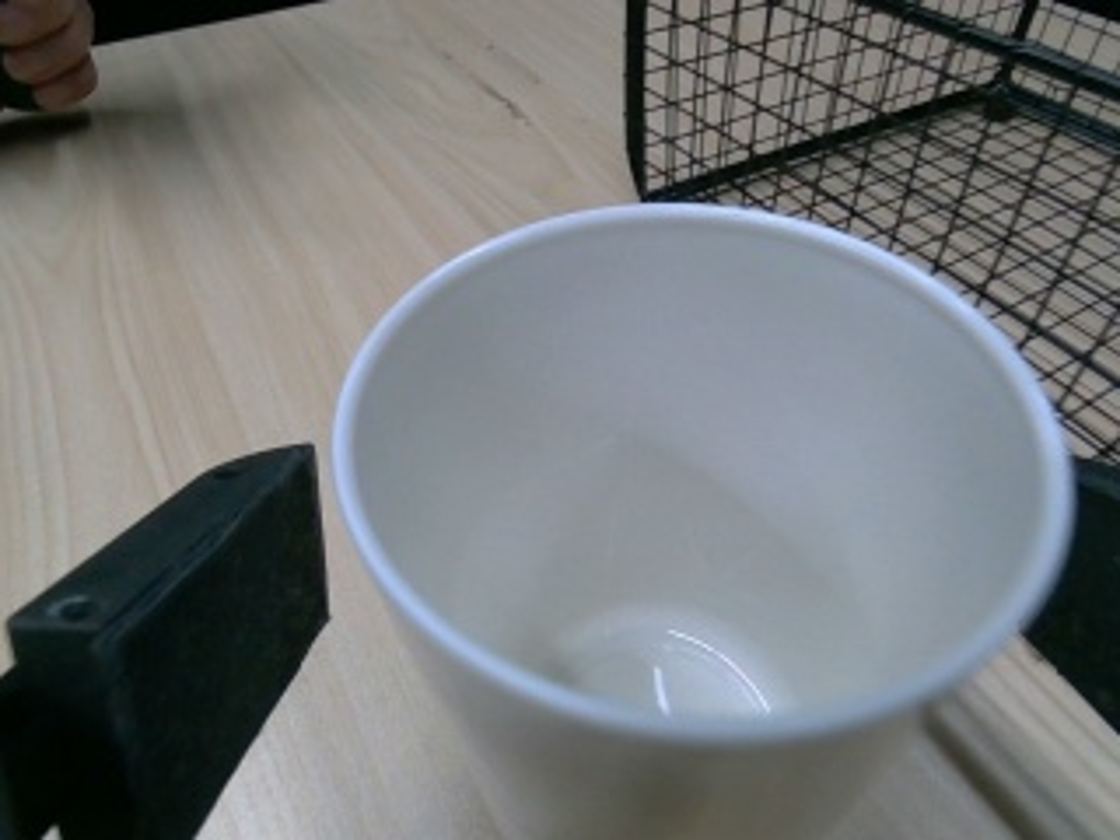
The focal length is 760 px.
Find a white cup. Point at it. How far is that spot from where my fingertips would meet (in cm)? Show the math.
Where the fingertips would meet: pixel (654, 464), depth ≈ 11.2 cm
White cup: pixel (701, 526), depth ≈ 14.2 cm
Forward = object depth - fingertip depth = 14.2 - 11.2 = 3.0 cm
Right of the fingertips ≈ 1.1 cm
Down from the fingertips ≈ 1.3 cm
Straight-line distance = sqrt(forward^2 + right^2 + down^2) = sqrt(3.0^2 + 1.1^2 + 1.3^2) = 3.4 cm
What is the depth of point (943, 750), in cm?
15.4
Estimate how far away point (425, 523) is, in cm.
10.2
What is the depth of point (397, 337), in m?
0.09
